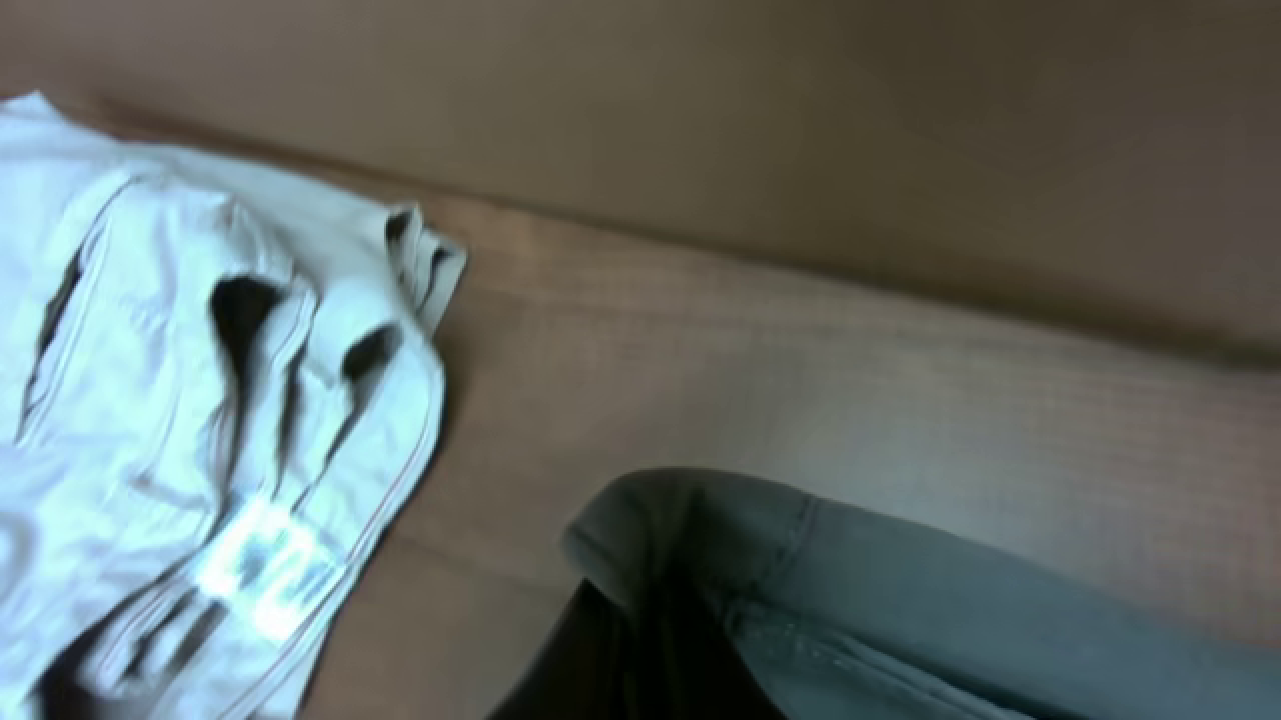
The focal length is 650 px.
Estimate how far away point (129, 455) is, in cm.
26.5
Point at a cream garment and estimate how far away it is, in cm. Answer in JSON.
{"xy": [317, 449], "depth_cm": 27.5}
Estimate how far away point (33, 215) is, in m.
0.27
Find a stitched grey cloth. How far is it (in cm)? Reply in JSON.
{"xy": [887, 621], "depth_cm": 24.4}
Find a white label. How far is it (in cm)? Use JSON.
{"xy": [269, 569], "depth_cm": 26.2}
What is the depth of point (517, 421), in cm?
29.8
